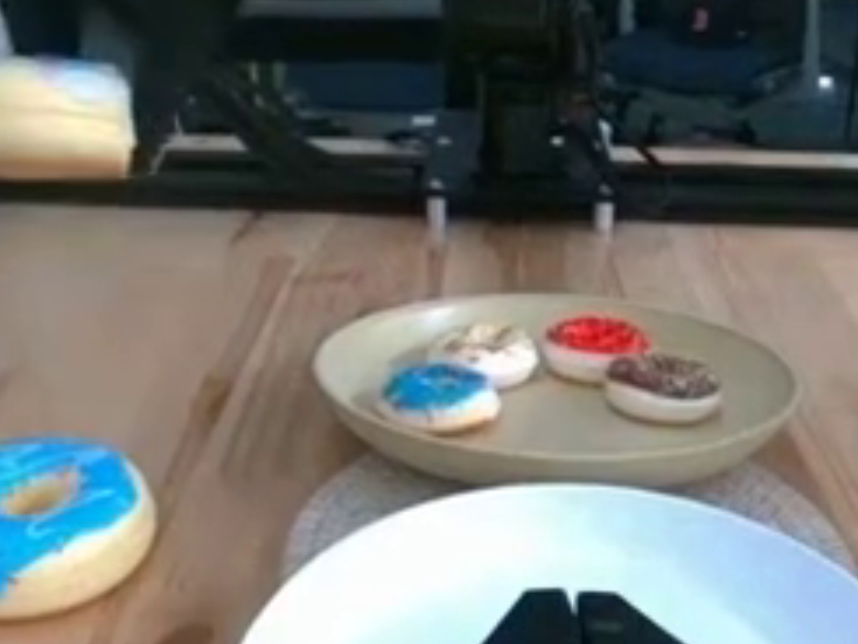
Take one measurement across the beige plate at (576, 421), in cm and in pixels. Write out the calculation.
True size ≈ 19.0 cm
Edge pixels: (323, 390), (796, 390)
Size in pixels = 796 − 323 = 473 px
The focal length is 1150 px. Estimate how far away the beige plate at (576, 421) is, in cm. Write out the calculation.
Depth = focal length × true size ÷ size in pixels = 1150 × 19.0 ÷ 473 = 46.2 cm
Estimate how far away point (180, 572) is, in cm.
39.2
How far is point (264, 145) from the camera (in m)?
0.752
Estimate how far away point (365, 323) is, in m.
0.519
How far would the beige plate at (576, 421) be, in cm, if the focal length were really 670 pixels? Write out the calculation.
Depth = focal length × true size ÷ size in pixels = 670 × 19.0 ÷ 473 = 26.9 cm
